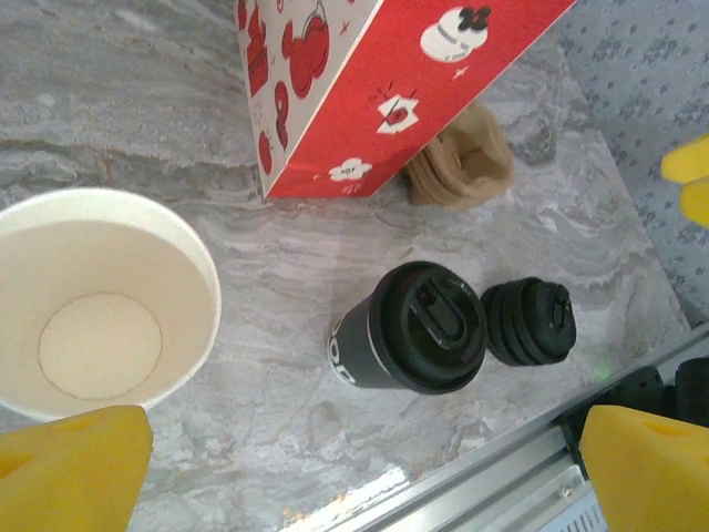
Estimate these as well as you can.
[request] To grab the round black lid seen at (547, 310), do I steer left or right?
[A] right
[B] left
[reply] A
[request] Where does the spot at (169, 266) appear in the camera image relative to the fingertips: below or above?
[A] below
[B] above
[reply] B
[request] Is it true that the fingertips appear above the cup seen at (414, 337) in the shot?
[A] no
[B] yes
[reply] A
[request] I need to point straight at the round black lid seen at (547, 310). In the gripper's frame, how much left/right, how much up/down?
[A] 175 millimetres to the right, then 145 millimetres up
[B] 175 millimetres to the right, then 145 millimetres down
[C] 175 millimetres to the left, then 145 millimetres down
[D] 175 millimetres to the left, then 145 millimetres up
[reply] B
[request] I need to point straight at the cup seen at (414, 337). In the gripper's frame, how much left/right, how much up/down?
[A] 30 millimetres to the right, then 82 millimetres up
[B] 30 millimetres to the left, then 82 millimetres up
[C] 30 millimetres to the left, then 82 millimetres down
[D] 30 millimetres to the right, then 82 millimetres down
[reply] D
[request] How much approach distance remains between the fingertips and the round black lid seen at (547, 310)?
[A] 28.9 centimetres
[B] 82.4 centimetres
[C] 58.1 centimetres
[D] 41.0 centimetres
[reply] A
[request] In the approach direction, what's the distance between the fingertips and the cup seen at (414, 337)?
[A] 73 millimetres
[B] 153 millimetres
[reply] B
